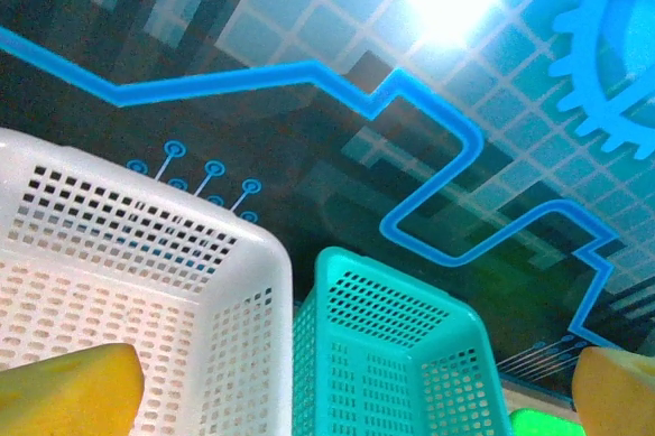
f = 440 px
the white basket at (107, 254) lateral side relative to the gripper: Left.
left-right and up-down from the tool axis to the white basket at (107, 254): Left 21.8 centimetres, down 13.4 centimetres.
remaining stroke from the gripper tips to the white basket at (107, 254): 24.8 centimetres.
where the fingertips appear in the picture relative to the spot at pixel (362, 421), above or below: Above.
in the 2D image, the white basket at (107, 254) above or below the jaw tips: Above.
